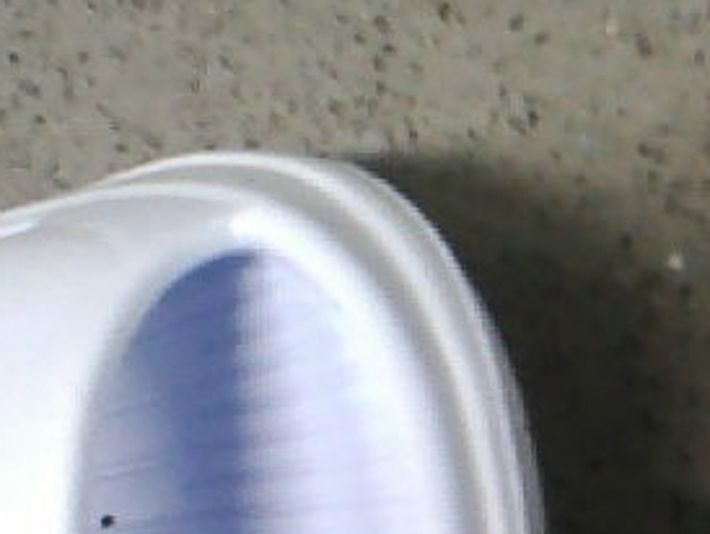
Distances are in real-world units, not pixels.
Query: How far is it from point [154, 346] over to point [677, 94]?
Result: My estimate is 75 mm.
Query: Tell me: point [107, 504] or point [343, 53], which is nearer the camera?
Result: Point [107, 504], I think.
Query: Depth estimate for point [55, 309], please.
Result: I'd say 141 mm.
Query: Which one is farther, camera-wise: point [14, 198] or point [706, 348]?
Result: That would be point [14, 198].
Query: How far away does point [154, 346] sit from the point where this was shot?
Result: Roughly 150 mm from the viewpoint.
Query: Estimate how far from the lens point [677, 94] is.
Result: Point [677, 94] sits about 167 mm away.
